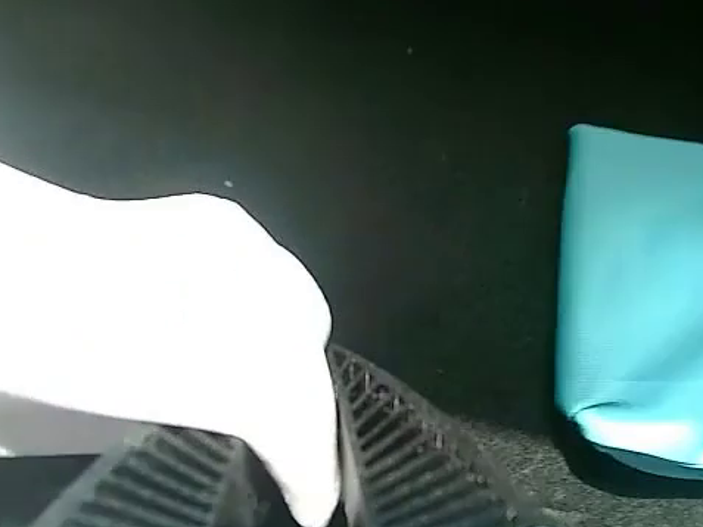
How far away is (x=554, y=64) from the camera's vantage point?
304 millimetres

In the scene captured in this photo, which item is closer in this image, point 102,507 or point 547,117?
point 102,507

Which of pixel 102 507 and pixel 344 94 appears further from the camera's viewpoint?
pixel 344 94

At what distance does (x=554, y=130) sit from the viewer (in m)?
0.300

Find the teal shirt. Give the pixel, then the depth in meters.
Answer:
(683, 323), 0.261 meters

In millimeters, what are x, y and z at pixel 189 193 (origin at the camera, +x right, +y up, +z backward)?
(-71, 31, -288)

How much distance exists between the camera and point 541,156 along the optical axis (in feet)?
0.976

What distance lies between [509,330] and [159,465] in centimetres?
21.2

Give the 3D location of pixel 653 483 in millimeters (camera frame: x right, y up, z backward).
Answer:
(123, -90, -281)

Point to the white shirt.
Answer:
(81,315)

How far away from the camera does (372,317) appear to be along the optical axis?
0.934 feet

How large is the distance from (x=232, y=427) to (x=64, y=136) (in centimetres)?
22.4

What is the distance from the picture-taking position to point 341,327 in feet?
0.930

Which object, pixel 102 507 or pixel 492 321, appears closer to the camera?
pixel 102 507

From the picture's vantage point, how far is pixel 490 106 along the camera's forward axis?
300mm

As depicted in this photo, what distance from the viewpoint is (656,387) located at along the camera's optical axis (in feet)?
0.825

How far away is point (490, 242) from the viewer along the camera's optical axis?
11.47 inches

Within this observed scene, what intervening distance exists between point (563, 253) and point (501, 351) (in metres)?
0.048

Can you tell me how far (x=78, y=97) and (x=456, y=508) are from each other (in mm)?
264
